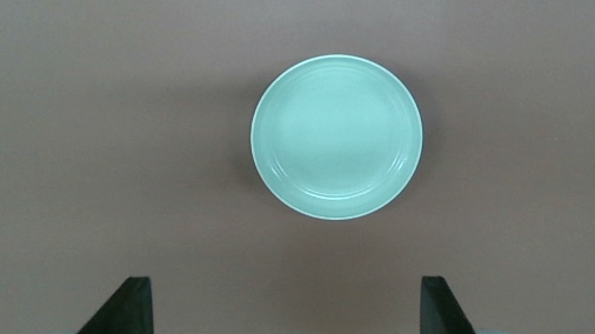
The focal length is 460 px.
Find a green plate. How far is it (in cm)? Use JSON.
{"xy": [338, 127], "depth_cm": 54.3}
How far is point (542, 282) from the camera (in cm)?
59.6
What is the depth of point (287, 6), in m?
0.520
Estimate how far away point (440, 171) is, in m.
0.562
